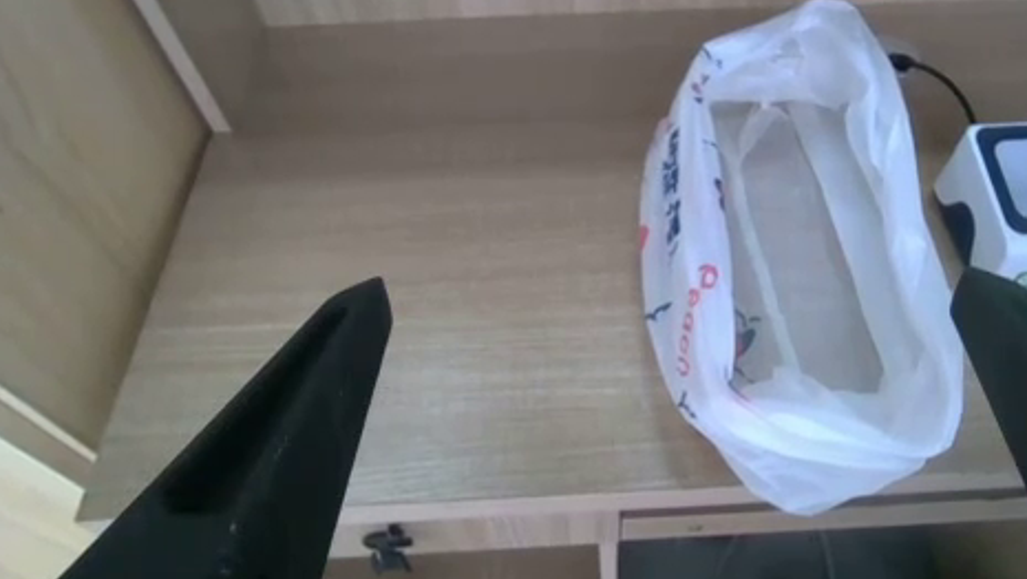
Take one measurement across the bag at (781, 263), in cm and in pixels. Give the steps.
Real span ≈ 17.7 cm
Opposite edges: (645, 297), (926, 229)
Span in the image = √((926 - 645)² + (297 - 229)²) = 289 px
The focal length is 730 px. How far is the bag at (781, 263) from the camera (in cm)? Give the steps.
Distance = focal length · real span / span in the image = 730 · 17.7 / 289 = 44.7 cm
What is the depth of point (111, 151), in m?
0.502
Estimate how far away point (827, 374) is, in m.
0.474
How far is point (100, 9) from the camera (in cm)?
48.7
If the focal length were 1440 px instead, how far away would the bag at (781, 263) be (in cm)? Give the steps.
Distance = focal length · real span / span in the image = 1440 · 17.7 / 289 = 88.2 cm
